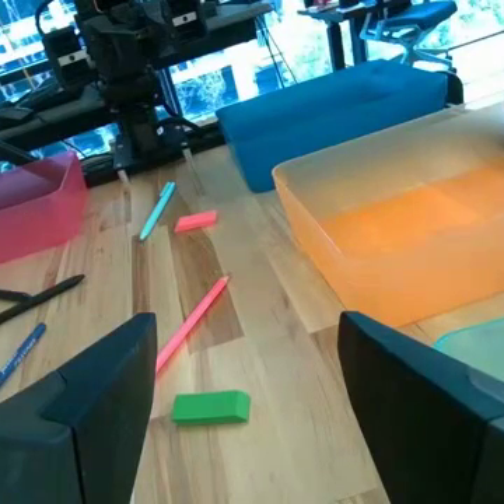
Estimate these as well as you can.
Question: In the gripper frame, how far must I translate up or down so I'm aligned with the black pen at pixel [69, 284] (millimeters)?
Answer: down by 143

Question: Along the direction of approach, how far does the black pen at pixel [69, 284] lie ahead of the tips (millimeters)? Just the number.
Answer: 336

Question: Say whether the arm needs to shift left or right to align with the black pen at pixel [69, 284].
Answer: left

